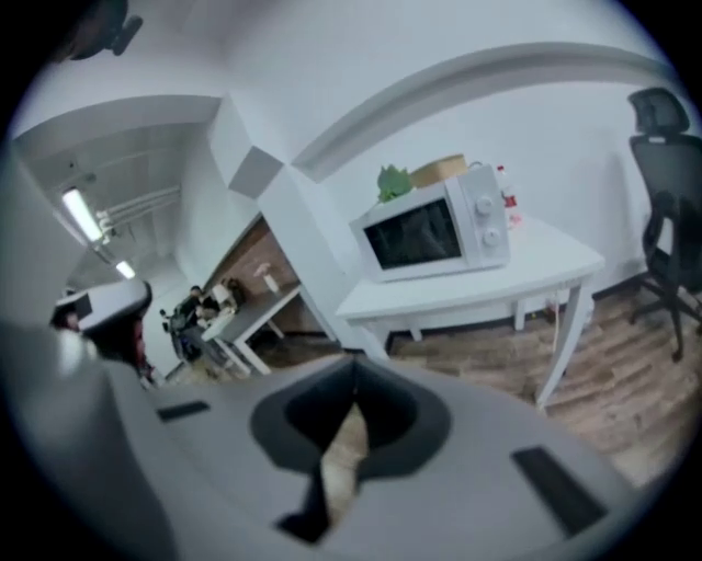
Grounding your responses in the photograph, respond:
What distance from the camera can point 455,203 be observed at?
0.330m

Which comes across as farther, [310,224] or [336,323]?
[336,323]

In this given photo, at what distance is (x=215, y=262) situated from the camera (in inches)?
81.18

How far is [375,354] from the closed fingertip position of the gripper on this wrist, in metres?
0.629

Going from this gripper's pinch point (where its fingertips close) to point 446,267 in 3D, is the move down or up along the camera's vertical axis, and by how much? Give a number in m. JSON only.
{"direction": "up", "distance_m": 0.074}

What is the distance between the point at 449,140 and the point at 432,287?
2.422 feet

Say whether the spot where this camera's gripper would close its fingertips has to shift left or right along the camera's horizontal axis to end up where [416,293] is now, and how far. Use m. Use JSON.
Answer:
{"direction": "right", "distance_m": 0.187}

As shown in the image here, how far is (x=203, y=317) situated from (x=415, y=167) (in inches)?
156.32

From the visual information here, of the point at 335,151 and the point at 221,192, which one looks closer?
the point at 335,151

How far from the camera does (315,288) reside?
1.212 m

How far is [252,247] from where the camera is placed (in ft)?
5.464

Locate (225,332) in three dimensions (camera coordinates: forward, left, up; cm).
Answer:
(122.9, 118.5, -52.5)

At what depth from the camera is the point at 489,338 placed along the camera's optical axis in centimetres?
90.4

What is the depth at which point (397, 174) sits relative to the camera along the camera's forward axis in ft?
1.722

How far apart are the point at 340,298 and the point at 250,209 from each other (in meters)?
1.077

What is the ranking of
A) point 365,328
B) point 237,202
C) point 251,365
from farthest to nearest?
point 251,365, point 237,202, point 365,328

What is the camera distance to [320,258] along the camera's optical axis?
1032 millimetres

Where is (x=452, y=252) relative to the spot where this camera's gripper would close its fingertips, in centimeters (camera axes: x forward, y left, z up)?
(30.2, -27.3, 11.5)

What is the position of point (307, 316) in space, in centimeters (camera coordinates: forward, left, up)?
(185.5, 55.6, -48.1)

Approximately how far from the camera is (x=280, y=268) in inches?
63.89

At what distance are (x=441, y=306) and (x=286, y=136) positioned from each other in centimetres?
114.0

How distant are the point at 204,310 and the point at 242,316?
2.220 metres

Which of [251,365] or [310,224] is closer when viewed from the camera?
[310,224]

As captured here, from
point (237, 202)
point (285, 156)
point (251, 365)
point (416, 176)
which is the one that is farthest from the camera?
point (251, 365)

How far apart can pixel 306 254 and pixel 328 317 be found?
556mm

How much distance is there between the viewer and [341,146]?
0.814 metres

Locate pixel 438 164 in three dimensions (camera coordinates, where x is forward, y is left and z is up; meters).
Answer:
(0.321, -0.196, 0.261)
